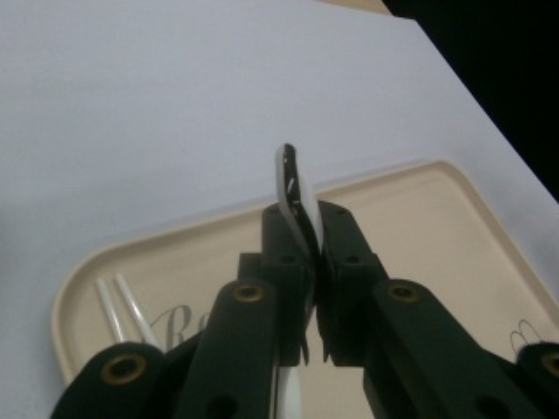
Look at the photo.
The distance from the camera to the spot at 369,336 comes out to seventy-six millimetres.
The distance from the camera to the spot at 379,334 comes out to sixty-eight millimetres.
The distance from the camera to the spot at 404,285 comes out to seventy-five millimetres.
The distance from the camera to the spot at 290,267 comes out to eighty millimetres.
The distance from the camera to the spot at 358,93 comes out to three hundred eighty-six millimetres.
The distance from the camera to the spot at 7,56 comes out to two hundred four millimetres.
